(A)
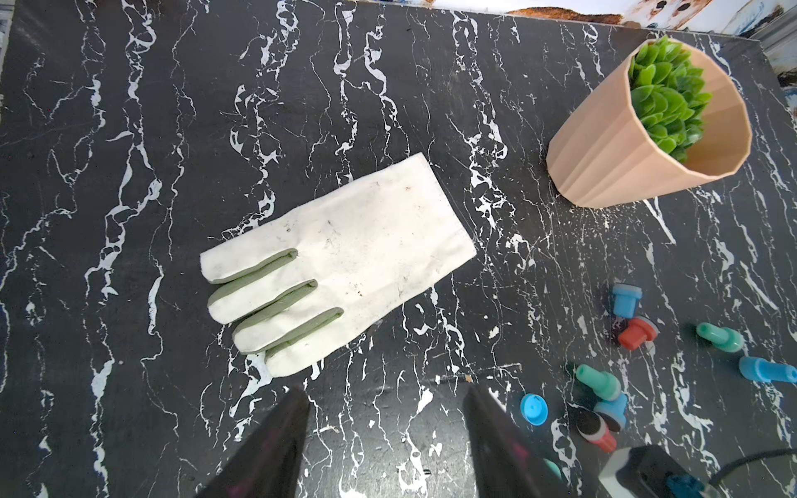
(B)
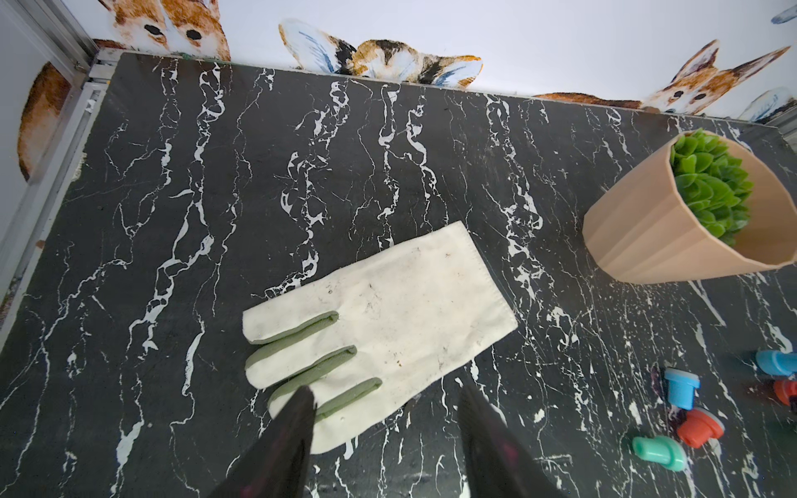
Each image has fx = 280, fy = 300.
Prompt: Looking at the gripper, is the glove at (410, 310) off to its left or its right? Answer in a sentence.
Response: Relative to the end effector, the glove at (410, 310) falls on the right.

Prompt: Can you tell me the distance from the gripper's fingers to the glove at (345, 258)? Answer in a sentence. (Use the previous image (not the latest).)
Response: The straight-line distance between the gripper tips and the glove at (345, 258) is 19.4 centimeters.

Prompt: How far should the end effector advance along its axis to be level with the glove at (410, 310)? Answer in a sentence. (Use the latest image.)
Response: Only counting the approach direction, the glove at (410, 310) is forward of the fingertip plane by 16.3 centimeters.

